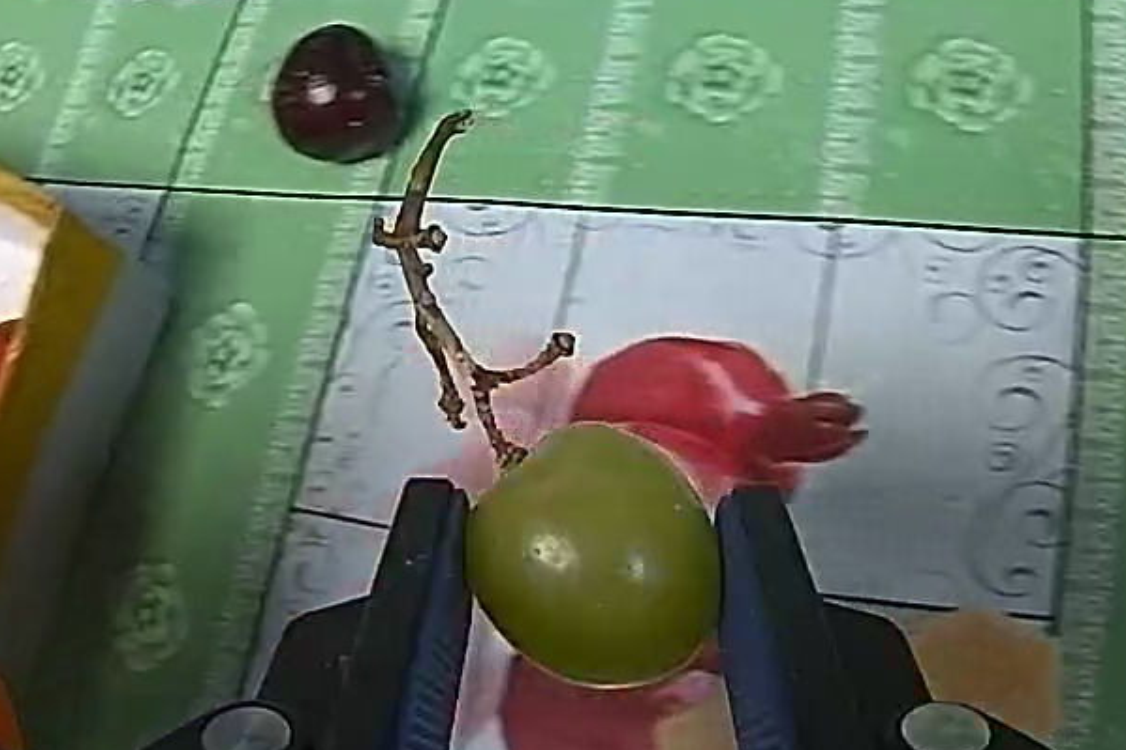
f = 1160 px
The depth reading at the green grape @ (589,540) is 0.11 meters.
